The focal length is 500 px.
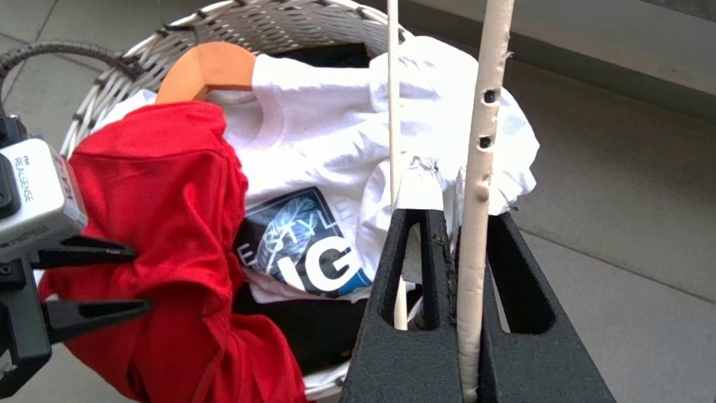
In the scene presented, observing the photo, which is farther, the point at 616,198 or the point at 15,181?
the point at 616,198

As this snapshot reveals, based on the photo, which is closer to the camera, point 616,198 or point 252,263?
point 252,263

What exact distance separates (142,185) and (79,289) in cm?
8.0

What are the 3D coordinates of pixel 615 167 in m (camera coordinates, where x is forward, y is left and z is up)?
(0.661, -0.358, 0.047)

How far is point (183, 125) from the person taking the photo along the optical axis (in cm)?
38.9

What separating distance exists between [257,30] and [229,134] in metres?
0.106

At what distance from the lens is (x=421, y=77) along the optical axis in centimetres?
36.9

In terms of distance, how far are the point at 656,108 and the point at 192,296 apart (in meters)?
0.643

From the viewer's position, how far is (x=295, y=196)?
403 millimetres

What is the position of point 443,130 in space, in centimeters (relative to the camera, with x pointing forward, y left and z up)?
(35.6, -6.2, 5.1)

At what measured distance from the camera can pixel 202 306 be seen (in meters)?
0.338

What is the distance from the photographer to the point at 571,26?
576 millimetres

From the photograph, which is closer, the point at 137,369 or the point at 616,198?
the point at 137,369

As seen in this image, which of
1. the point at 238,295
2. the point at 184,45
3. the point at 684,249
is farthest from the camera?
the point at 684,249

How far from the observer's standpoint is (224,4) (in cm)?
45.2

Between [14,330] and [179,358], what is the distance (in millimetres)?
122

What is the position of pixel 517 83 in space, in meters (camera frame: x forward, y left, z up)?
(0.720, -0.238, 0.176)

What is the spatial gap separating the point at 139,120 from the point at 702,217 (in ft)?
2.201

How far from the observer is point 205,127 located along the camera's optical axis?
0.380m

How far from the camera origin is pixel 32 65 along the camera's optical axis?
0.919 metres

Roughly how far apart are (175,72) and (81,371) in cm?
56.6

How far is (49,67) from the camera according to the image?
910mm

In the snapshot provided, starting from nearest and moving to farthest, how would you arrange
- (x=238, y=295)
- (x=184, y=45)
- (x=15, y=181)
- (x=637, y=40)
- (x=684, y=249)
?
(x=15, y=181) < (x=238, y=295) < (x=184, y=45) < (x=637, y=40) < (x=684, y=249)
